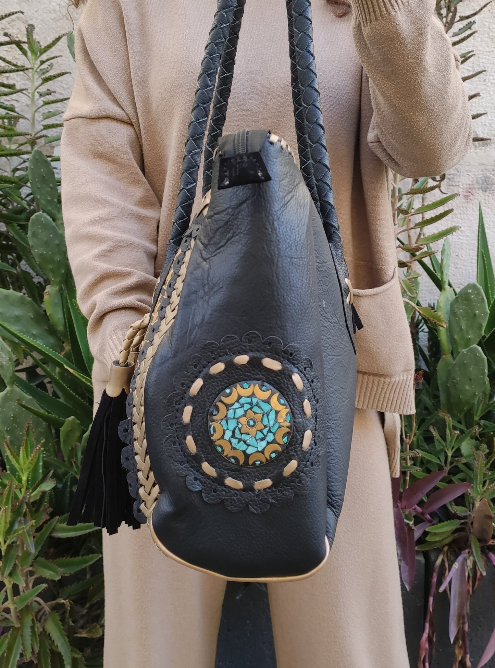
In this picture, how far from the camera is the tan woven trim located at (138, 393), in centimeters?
66.6 cm
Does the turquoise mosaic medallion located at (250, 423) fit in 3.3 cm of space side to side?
No
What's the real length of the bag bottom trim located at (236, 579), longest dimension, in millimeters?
149 mm
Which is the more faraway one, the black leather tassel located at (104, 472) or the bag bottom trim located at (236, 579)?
The black leather tassel
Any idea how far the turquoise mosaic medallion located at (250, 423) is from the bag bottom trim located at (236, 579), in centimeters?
16.2 cm
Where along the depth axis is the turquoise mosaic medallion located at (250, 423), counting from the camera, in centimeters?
60.5 cm
